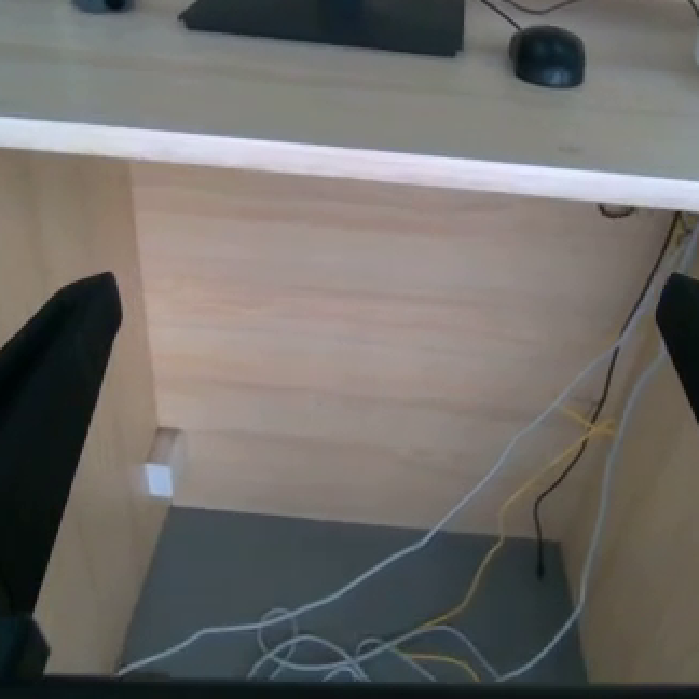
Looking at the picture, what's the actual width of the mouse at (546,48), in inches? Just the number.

2

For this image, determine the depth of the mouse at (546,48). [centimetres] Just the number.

48

